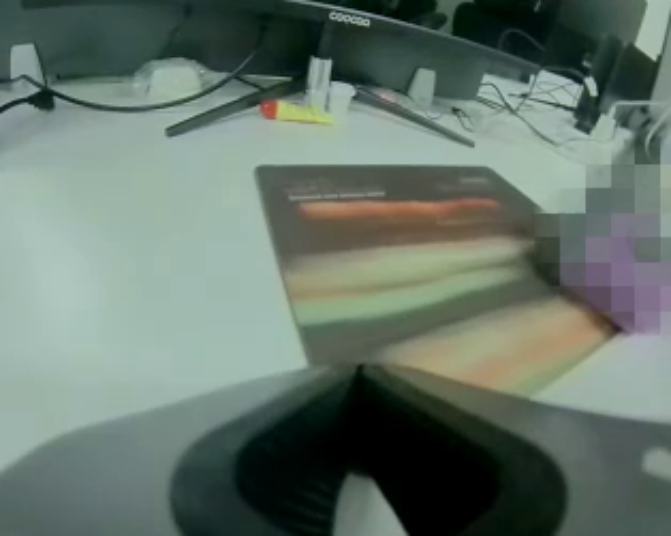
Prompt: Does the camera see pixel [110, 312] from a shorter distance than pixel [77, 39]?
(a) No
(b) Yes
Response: b

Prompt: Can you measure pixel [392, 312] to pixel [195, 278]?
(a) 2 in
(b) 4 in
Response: b

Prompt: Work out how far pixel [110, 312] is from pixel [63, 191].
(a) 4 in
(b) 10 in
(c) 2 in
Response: a

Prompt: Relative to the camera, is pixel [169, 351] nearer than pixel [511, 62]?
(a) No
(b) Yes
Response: b

